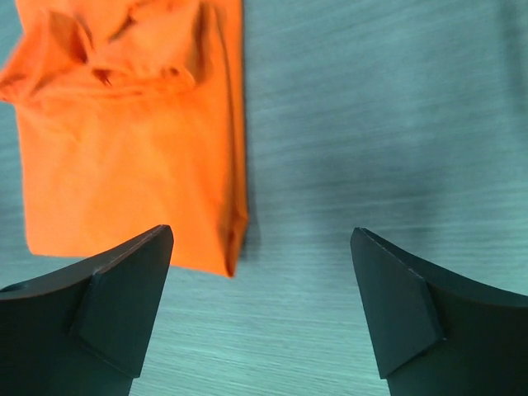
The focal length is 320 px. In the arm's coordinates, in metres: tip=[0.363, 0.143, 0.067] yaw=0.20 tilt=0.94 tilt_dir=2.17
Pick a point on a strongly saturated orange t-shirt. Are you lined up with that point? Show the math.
Strongly saturated orange t-shirt: pixel (124, 88)
Going straight down, the gripper lands at: (299, 225)
Error right in the picture: about -0.105 m
Error up in the picture: about 0.085 m
Picture right, in the arm's axes = (cos(yaw), sin(yaw)) = (cos(0.20), sin(0.20)) = (0.980, 0.199)
Picture up, in the arm's axes = (-sin(yaw), cos(yaw)) = (-0.199, 0.980)
Move = error right * picture right + error up * picture up = -0.105 * (0.980, 0.199) + 0.085 * (-0.199, 0.980) = (-0.120, 0.062) m
New position = tip + move = (0.363, 0.143) + (-0.120, 0.062) = (0.243, 0.205) m
Distance to move = sqrt((-0.120)^2 + 0.062^2) = 0.135 m
Lined up (within 0.02 m)? 0.135 >= 0.02, so no
